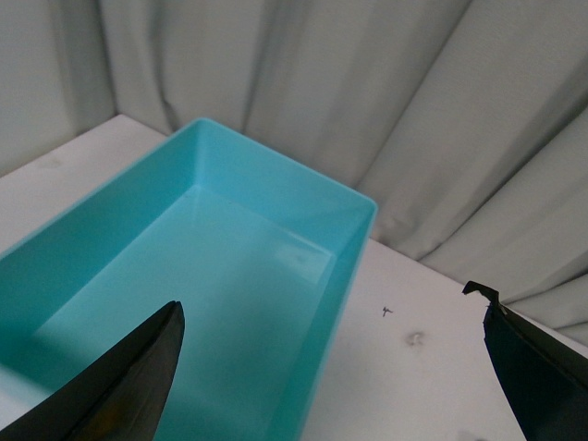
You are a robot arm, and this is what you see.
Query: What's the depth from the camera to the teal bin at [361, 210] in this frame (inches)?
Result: Measured from the camera, the teal bin at [361, 210] is 16.8 inches away.
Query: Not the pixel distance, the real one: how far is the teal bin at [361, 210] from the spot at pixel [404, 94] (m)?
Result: A string stretched from the teal bin at [361, 210] to the spot at pixel [404, 94] would measure 0.131 meters.
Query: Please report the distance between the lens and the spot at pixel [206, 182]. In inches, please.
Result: The spot at pixel [206, 182] has a depth from the camera of 19.3 inches.
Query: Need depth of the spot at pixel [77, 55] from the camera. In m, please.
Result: Looking through the camera, the spot at pixel [77, 55] is about 0.445 meters away.
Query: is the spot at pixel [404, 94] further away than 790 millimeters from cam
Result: No.
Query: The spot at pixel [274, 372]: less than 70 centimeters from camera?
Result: Yes.
